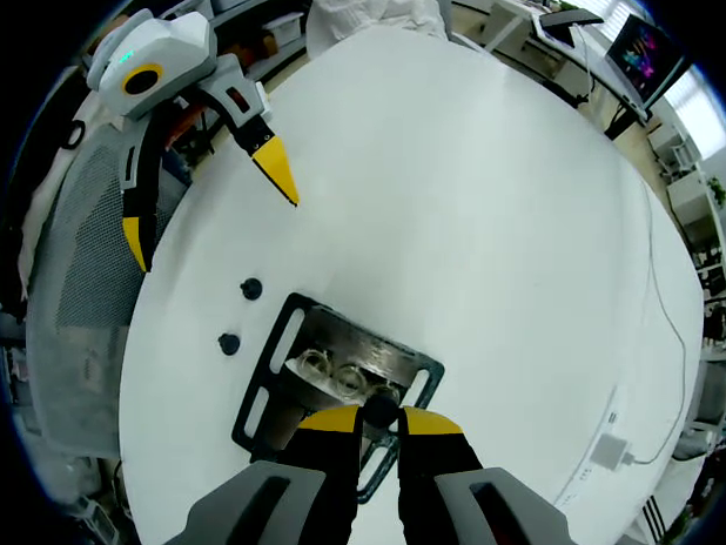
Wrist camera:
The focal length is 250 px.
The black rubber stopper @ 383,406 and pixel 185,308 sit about 8.1 inches from each other.
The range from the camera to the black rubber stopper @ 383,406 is 4.3 inches.
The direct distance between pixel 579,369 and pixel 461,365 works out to 6.0 inches.
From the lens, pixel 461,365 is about 7.1 inches away.
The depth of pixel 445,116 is 9.3 inches.
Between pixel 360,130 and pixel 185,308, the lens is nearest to pixel 185,308.
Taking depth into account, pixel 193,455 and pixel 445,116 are 18.4 inches apart.
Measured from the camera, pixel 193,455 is 6.4 inches away.
